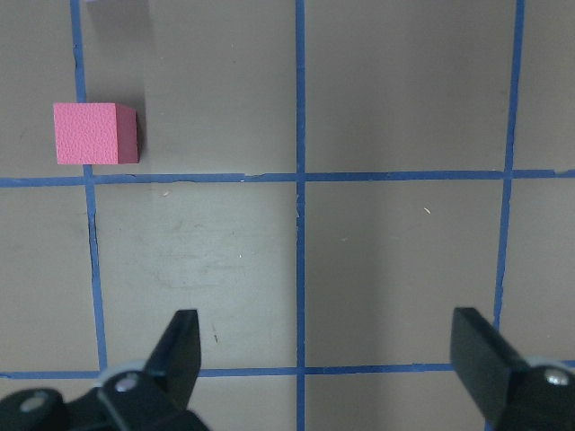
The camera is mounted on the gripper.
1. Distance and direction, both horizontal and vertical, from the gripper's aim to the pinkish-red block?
0.213 m left, then 0.064 m up
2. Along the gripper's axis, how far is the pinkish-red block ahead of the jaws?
~0.264 m
